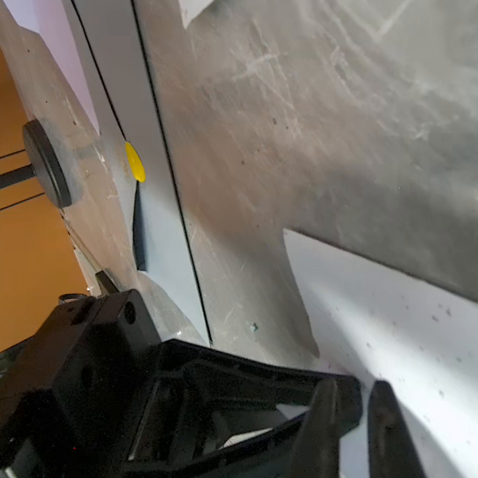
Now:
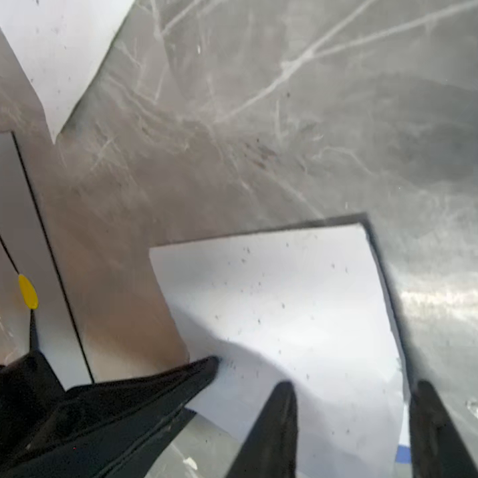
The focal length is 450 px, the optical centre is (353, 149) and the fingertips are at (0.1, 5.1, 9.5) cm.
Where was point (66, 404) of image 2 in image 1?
[172, 376]
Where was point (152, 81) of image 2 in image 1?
out of view
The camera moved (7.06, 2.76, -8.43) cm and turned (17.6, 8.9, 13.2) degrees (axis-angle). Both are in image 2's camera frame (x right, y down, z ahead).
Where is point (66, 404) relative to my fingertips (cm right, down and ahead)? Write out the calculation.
In image 1: (172, 376)
Lens distortion: small
Corrected for the turn = (172, 376) rotated by (-17.6, -8.9, -13.2) degrees = (118, 685)
Parallax in y = 685 - 404 = 281 px
Pixels from centre = 685 - 149 = 536 px
Depth = (focal length × move down - pixels from centre × move ahead) / parallax = (450 × 2.76 - 536 × (-8.43)) / 281 = (1242 - (-4518.48)) / 281 = 5760.48 / 281 = 20.5 cm
Right of the camera ≈ -13.1 cm
Down from the camera ≈ 10.8 cm
Offset = (right, down, depth) - fingertips = (-13.1, 10.8, 20.5) - (0.1, 5.1, 9.5) = (-13.2, 5.7, 11.0) cm
Between the fingers? no
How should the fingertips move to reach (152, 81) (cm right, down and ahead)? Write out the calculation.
In image 1: out of view, so can't triangulate
Depth ≈ 18.7 cm
Right of the camera ≈ -8.3 cm
Down from the camera ≈ -2.6 cm
Offset = (right, down, depth) - fingertips = (-8.3, -2.6, 18.7) - (0.1, 5.1, 9.5) = (-8.4, -7.7, 9.2) cm
Between the fingers? no
